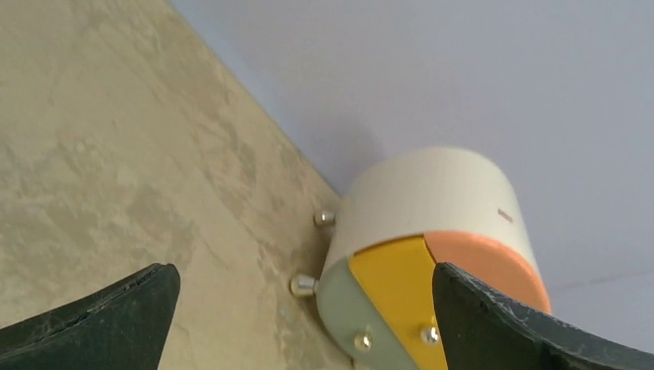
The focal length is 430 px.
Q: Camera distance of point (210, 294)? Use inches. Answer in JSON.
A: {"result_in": 15.0}
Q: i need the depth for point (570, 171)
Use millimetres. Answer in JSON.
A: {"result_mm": 658}
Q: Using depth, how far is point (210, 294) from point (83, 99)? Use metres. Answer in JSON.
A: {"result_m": 0.193}
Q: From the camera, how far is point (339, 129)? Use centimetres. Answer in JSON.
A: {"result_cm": 61.6}
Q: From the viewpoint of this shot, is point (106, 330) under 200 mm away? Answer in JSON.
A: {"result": true}
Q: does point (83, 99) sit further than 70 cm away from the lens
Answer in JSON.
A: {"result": false}
